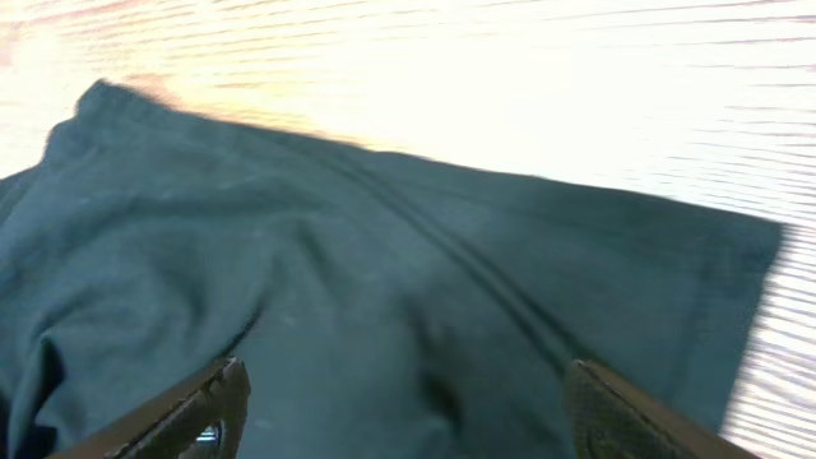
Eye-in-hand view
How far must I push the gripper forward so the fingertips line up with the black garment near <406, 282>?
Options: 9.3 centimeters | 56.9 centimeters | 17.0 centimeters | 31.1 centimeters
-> 9.3 centimeters
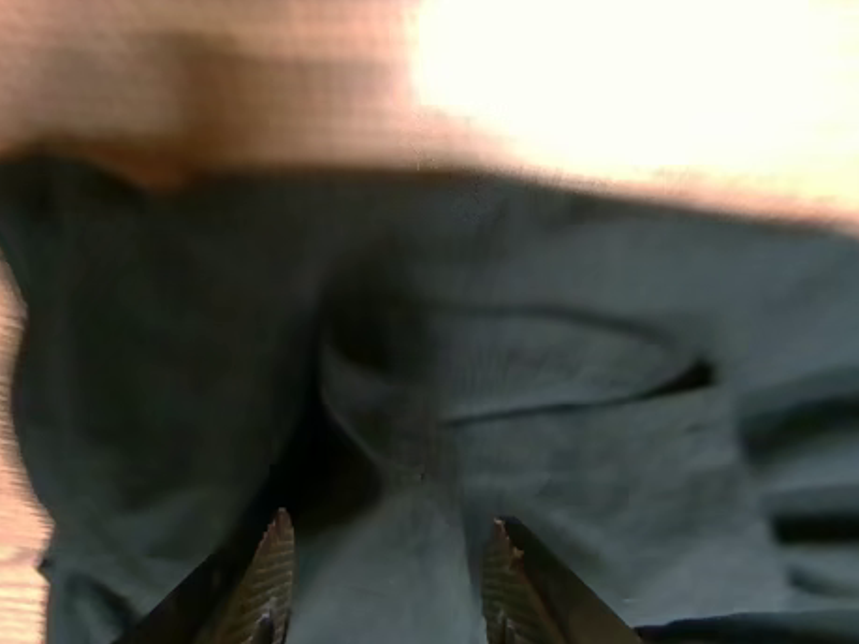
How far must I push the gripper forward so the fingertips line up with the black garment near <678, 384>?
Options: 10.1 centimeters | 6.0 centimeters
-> 10.1 centimeters
